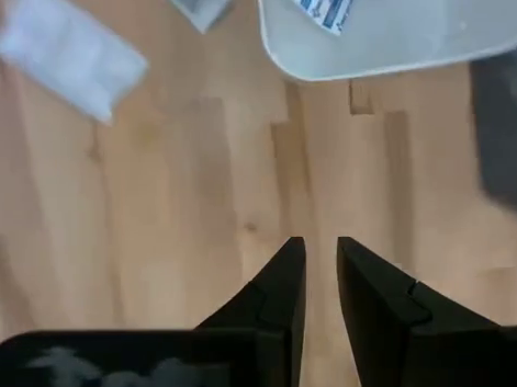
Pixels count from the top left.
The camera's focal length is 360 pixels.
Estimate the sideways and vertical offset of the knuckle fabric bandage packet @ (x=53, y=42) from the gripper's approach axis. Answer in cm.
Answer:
The gripper should go 16.8 centimetres left and 6.9 centimetres up.
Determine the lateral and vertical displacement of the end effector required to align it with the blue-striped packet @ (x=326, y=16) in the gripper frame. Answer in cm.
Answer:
To line the gripper up with the blue-striped packet @ (x=326, y=16) in its own frame, it should move 1.0 centimetres right and 8.3 centimetres up.
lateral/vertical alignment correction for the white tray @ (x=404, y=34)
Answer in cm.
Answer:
You'd go 6.4 centimetres right and 7.4 centimetres up.
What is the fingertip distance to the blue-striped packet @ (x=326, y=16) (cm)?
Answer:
18.3 centimetres, roughly.
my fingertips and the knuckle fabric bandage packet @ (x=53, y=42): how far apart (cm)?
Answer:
It's 23.8 centimetres.
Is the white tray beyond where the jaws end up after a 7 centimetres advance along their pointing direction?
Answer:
yes
